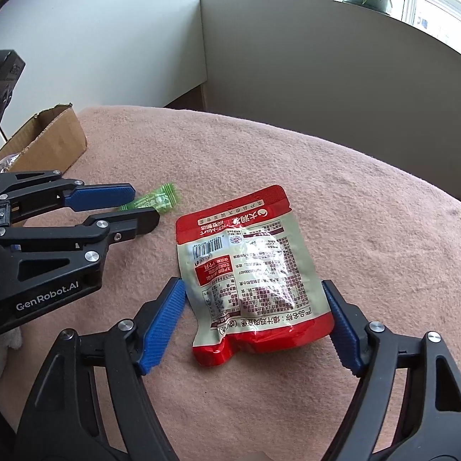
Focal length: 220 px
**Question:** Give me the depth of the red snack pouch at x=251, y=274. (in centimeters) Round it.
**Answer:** 11

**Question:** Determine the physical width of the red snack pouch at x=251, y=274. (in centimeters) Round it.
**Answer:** 7

